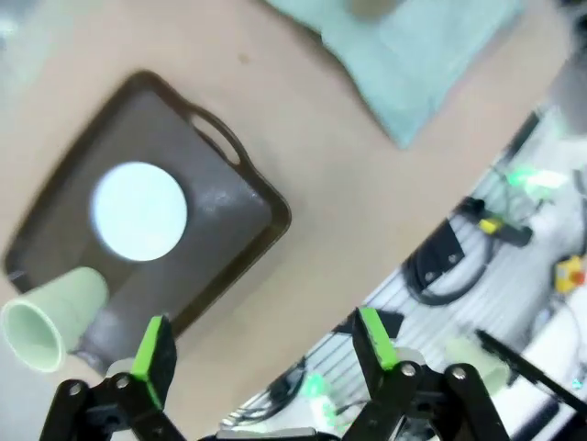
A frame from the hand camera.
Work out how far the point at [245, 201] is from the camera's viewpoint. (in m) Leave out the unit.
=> 0.425
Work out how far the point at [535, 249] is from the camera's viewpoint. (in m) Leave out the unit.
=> 0.662
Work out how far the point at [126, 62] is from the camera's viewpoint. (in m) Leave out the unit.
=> 0.375
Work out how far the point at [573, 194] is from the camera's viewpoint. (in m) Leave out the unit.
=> 0.512
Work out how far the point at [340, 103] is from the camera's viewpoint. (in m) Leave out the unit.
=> 0.416
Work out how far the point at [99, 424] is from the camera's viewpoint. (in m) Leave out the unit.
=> 0.082
